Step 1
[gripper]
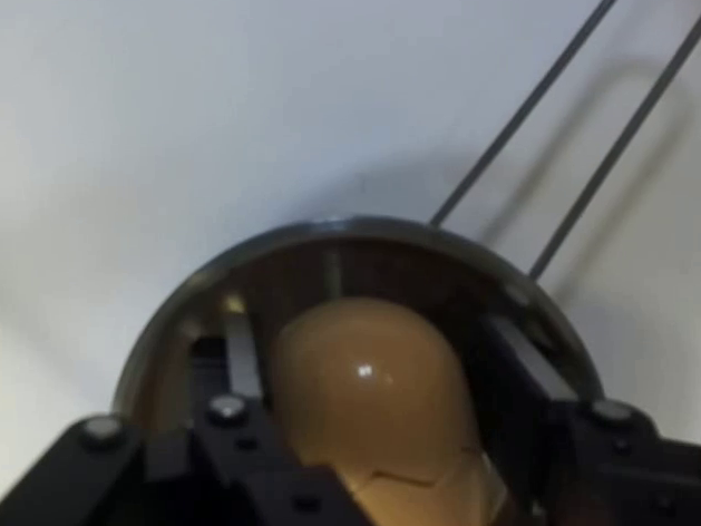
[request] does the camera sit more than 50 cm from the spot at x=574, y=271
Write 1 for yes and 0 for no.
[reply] 0
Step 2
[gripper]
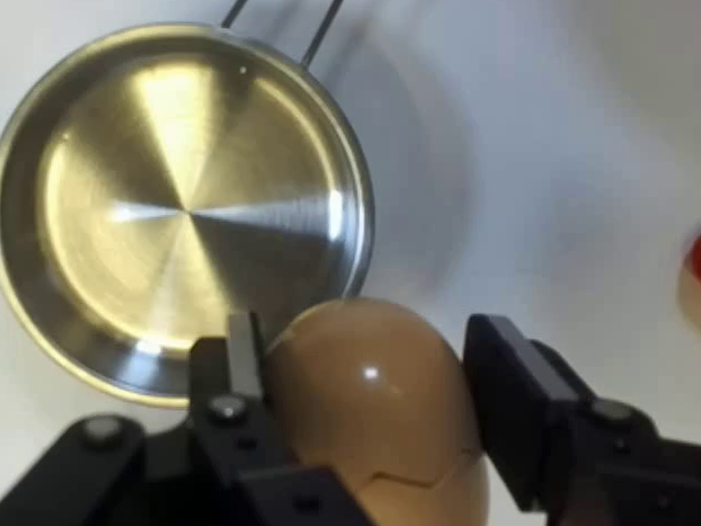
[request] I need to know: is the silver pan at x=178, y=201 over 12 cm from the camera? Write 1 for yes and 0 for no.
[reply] 1
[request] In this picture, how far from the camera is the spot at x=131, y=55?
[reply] 20.7 cm
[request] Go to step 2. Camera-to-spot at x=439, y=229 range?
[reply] 23.5 cm
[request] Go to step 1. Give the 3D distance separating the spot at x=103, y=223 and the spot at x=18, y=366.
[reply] 4.2 cm
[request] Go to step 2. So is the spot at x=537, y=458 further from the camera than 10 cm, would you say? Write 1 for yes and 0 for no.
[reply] 1
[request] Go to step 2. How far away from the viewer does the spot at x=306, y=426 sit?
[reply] 15.7 cm
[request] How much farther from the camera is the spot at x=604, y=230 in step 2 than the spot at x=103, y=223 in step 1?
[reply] 4.6 cm
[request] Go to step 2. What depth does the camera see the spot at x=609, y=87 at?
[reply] 22.8 cm
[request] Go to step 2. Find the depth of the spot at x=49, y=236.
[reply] 22.3 cm
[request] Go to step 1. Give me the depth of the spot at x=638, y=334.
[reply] 19.6 cm
